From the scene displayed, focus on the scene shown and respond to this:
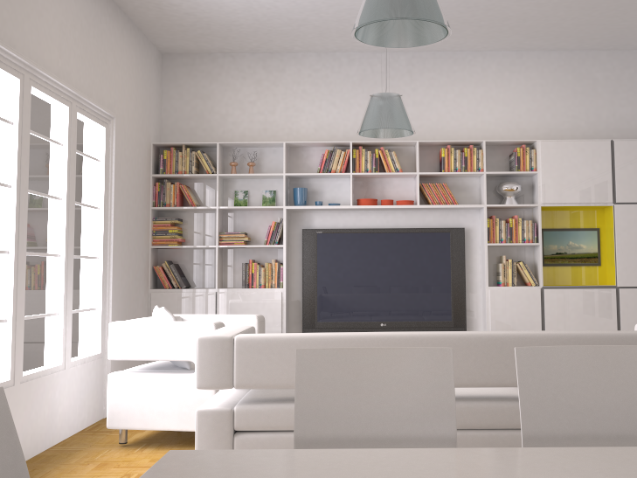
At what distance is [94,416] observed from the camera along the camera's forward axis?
6.27 m

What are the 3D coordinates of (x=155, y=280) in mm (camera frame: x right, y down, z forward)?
(-1647, 423, 8010)

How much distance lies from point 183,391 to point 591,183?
15.0ft

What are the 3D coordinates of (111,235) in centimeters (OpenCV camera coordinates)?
(-172, -3, 657)

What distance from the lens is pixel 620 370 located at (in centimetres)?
230

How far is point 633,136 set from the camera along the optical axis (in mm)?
7936

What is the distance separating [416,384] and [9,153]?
138 inches

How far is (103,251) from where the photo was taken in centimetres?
646

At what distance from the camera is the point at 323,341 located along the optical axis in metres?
3.85

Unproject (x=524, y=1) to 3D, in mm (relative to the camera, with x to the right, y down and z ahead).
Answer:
(1787, -2061, 6553)

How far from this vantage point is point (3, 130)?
15.7 ft

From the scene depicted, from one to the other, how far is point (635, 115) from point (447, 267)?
258 centimetres

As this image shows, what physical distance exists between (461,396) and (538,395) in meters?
1.71

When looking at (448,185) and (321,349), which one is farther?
(448,185)

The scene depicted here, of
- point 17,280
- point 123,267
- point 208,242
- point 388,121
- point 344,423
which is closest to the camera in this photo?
point 344,423

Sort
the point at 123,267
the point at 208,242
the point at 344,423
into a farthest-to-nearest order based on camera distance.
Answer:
the point at 208,242, the point at 123,267, the point at 344,423

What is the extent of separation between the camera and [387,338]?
12.6 feet

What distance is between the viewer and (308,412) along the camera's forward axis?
7.54 feet

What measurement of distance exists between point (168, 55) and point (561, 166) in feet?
14.0

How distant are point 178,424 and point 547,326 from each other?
3.92m

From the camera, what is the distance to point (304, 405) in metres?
2.30

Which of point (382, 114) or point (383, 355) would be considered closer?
point (383, 355)

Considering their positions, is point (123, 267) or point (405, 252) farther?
point (405, 252)
